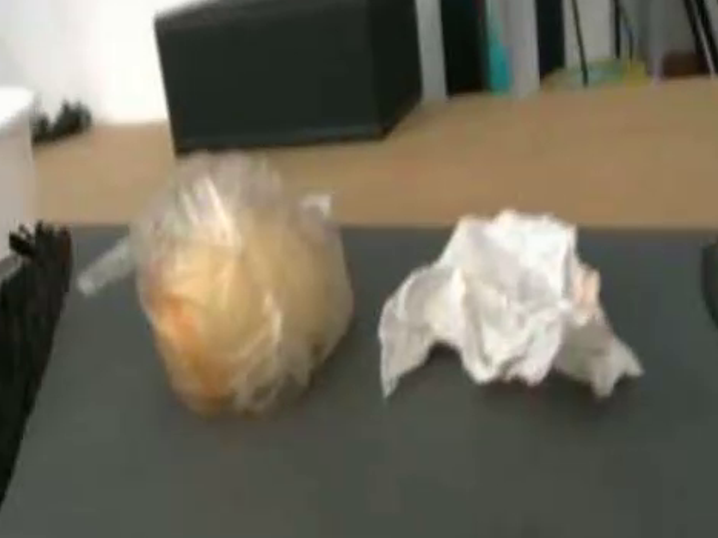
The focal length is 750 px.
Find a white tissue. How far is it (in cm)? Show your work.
Location: (511, 295)
Opposite edges: (386, 303), (598, 303)
Size in pixels = 598 - 386 = 212 px
Actual size ≈ 8.0 cm
Depth = focal length · actual size / size in pixels = 750 · 8.0 / 212 = 28.3 cm
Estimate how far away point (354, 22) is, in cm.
57.7
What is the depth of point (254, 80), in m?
0.630
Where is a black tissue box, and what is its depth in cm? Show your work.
Location: (305, 60)
Opposite edges: (165, 85), (417, 45)
Size in pixels = √((417 - 165)² + (85 - 45)²) = 255 px
Actual size ≈ 22.2 cm
Depth = focal length · actual size / size in pixels = 750 · 22.2 / 255 = 65.3 cm
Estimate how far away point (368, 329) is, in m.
0.315
